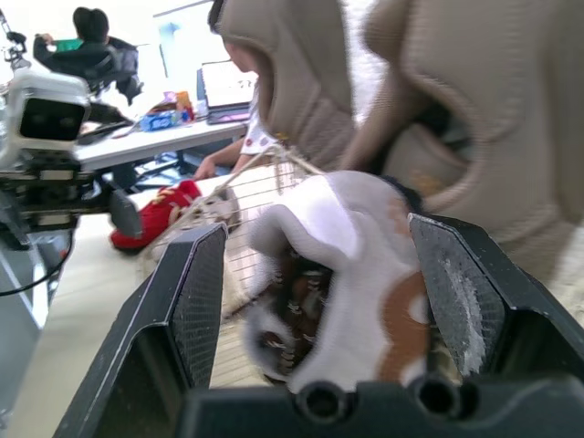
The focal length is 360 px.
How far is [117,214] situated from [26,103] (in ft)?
0.31

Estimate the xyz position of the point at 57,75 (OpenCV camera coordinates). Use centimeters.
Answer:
(-16.8, -10.4, 25.3)

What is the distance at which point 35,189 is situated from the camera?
0.861 feet

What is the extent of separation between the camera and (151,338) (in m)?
0.06

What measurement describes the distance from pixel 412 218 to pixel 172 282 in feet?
0.24

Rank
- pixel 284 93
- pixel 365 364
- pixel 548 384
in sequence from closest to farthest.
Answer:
1. pixel 548 384
2. pixel 365 364
3. pixel 284 93

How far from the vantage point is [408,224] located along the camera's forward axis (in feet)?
0.38

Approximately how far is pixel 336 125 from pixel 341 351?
0.560 ft

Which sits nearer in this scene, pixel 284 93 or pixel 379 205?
pixel 379 205

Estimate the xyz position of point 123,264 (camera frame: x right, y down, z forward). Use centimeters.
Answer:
(-24.1, 6.5, 50.8)

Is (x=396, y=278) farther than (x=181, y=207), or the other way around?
(x=181, y=207)

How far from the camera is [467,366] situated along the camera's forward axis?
7.1 cm

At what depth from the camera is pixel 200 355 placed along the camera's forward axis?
0.241ft

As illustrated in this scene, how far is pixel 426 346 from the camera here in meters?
0.11

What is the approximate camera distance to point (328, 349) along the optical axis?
0.334 ft

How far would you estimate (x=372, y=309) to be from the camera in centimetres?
10.6

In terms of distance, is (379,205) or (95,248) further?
(95,248)

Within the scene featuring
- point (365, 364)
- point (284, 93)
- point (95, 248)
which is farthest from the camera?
point (95, 248)

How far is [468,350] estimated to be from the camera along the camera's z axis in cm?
7.2

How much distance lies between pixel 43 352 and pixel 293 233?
0.39 meters

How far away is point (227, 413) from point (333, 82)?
0.22m

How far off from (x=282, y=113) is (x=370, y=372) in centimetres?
18.5

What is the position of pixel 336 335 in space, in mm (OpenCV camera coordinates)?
(13, 34, 103)
